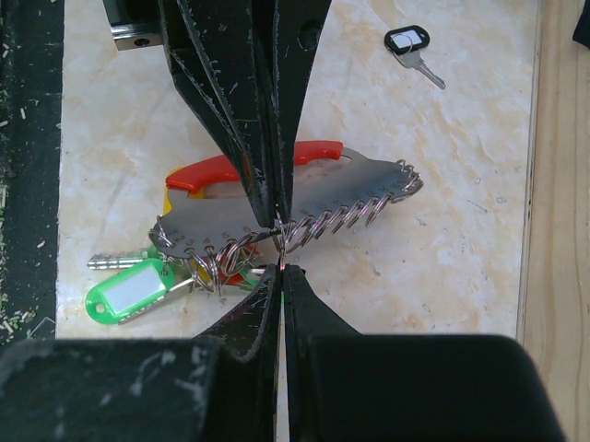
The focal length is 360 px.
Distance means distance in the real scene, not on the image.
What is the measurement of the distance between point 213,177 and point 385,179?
9.9cm

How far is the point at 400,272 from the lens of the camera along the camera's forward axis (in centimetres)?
24.5

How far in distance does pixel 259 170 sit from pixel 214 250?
0.046m

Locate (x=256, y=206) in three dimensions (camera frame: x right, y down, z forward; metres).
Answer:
(-0.016, -0.007, 0.149)

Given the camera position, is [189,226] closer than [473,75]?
Yes

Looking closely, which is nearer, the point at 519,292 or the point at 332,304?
the point at 332,304

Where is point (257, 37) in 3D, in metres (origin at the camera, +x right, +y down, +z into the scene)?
(-0.011, -0.057, 0.109)

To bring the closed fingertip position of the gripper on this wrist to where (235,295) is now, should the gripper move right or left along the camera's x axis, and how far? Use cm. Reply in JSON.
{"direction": "left", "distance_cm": 3.1}

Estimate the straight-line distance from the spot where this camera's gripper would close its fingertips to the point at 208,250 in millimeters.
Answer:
37

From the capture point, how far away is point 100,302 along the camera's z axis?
0.611ft

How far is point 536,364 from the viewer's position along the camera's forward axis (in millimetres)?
235

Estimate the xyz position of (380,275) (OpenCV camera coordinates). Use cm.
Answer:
(5.7, 3.4, 24.0)

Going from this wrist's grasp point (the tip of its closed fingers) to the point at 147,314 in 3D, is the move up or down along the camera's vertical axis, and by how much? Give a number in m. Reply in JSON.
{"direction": "down", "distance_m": 0.029}

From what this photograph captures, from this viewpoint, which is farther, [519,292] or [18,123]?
[519,292]

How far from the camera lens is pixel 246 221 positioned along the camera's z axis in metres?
0.174

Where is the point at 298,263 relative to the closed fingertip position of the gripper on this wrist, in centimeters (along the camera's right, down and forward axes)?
(0.6, 0.5, 7.7)

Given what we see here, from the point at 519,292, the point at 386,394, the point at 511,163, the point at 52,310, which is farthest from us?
the point at 511,163

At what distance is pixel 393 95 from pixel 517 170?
12.5 centimetres

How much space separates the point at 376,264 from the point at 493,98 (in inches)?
7.81

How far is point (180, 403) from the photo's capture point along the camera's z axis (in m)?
0.030

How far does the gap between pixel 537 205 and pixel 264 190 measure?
0.807ft

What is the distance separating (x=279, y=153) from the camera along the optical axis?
13.4cm

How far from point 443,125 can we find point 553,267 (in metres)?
0.132

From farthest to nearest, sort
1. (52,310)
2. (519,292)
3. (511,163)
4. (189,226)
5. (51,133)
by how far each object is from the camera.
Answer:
1. (511,163)
2. (519,292)
3. (51,133)
4. (52,310)
5. (189,226)

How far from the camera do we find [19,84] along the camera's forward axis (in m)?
0.222

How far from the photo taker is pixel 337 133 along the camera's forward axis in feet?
0.853

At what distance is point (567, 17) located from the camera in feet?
1.055
